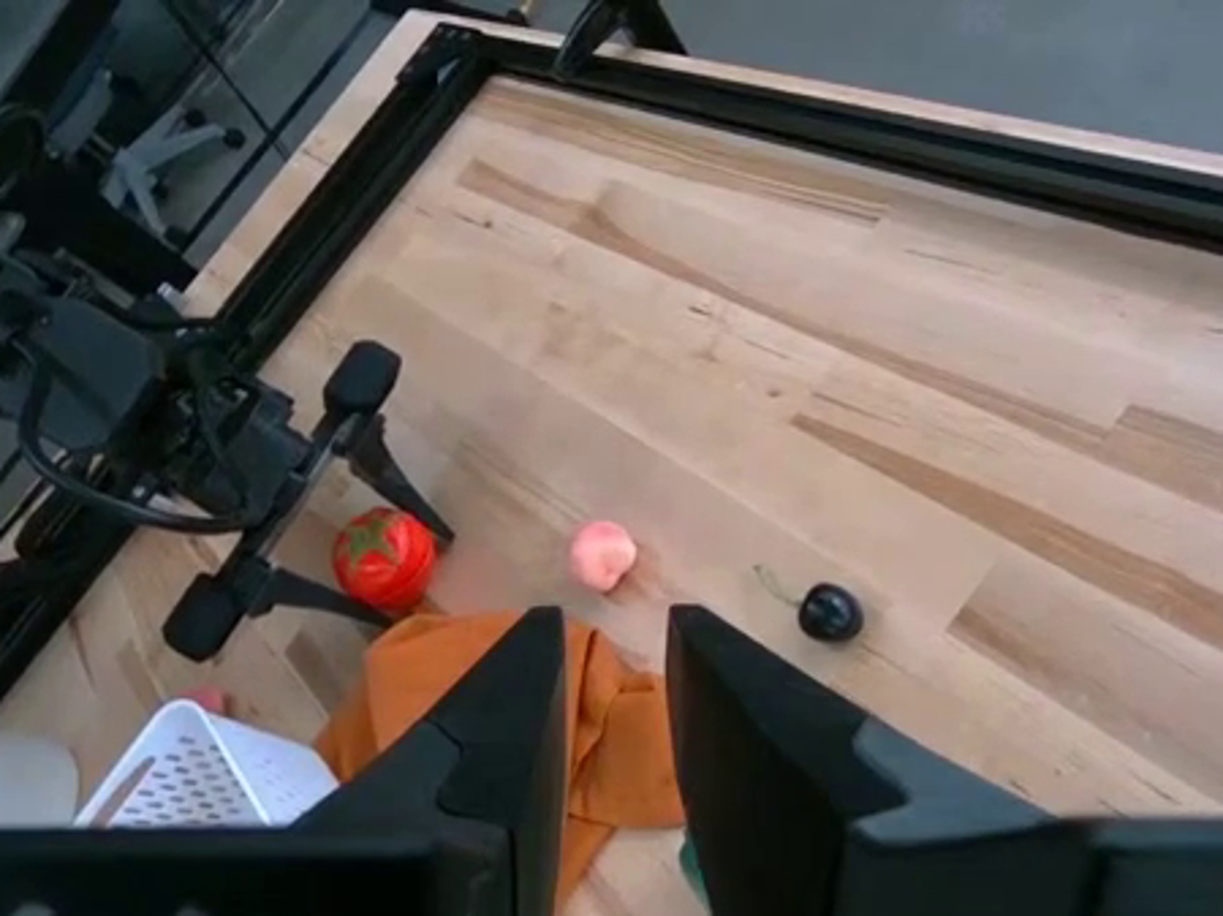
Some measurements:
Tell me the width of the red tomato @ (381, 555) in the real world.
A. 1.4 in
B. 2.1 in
B
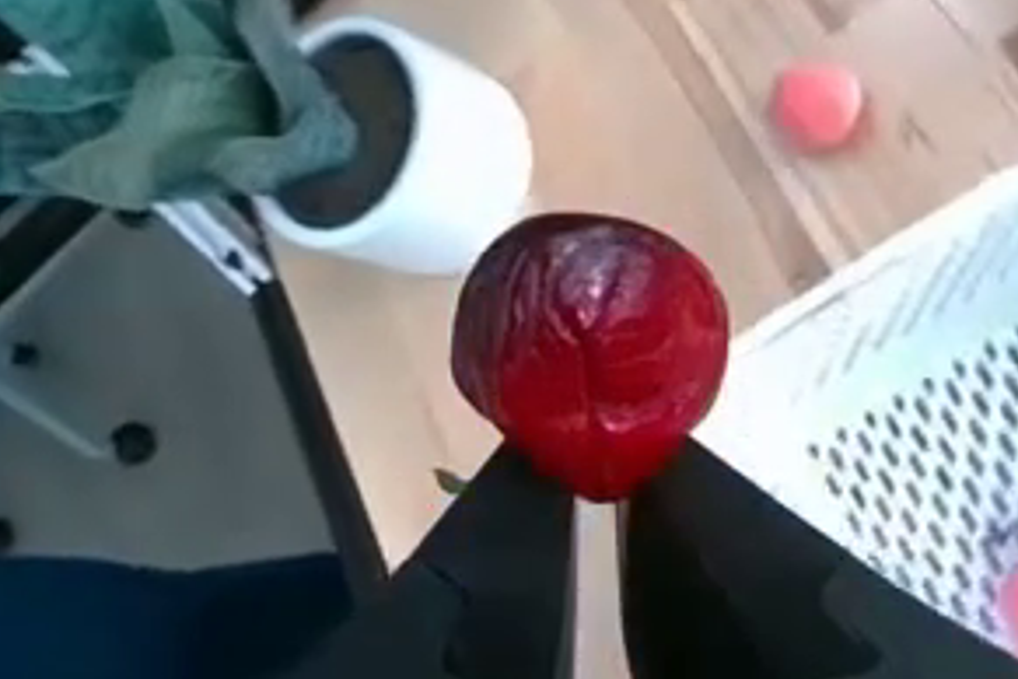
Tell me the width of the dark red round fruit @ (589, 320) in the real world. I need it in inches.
0.9 in
